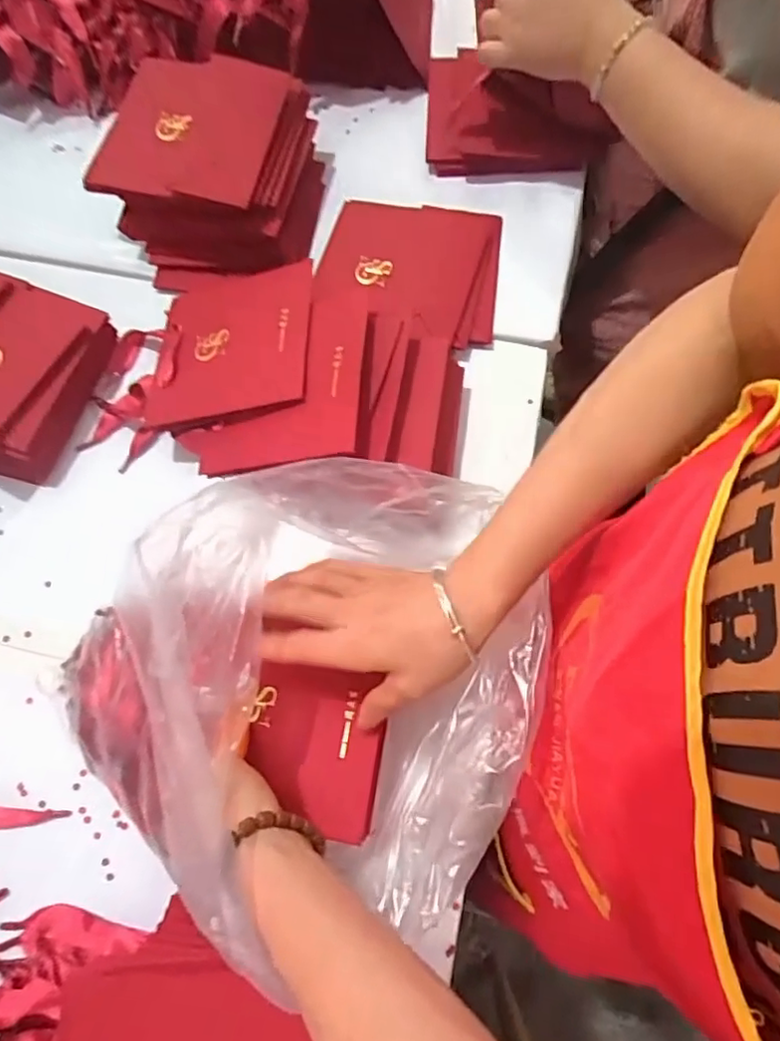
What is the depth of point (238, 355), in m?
0.47
